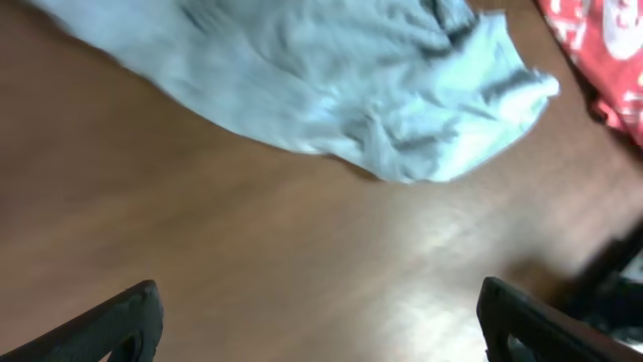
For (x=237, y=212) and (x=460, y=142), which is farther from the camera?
(x=460, y=142)

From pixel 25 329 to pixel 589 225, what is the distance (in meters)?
0.55

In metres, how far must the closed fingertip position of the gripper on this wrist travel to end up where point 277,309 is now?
0.17

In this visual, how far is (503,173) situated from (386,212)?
157mm

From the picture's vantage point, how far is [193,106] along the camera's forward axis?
0.814 feet

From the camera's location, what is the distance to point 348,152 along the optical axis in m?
0.29

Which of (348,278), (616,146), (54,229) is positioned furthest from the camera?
(616,146)

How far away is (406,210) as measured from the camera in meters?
0.30

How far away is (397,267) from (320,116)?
0.498 ft

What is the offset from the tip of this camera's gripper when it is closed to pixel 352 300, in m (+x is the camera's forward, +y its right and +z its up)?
(0.180, 0.026, -0.066)

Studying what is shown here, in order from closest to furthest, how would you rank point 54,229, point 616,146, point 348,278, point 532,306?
1. point 532,306
2. point 54,229
3. point 348,278
4. point 616,146

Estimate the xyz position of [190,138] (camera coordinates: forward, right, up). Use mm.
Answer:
(245, -99, 33)

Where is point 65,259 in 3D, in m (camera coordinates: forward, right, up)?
(0.209, -0.166, -0.050)

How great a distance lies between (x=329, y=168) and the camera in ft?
0.93

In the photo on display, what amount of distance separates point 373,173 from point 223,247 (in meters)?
0.14

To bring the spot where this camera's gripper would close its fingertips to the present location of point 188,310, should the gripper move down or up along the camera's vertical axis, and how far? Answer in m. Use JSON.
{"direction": "down", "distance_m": 0.057}

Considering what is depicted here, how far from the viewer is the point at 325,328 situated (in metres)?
0.26

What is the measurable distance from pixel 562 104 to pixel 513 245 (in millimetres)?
201

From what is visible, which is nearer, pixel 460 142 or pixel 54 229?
pixel 54 229

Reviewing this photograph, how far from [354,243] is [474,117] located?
0.641 feet

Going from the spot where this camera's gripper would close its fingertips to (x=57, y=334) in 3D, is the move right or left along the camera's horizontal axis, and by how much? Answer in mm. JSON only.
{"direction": "left", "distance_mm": 51}

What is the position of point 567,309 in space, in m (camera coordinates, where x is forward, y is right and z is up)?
(0.361, 0.274, -0.142)

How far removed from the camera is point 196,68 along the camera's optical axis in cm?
25.2

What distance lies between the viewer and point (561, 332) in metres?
0.06

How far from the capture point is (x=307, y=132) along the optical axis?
279 millimetres

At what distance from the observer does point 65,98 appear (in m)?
0.22

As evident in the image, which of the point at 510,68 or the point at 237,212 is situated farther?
the point at 510,68
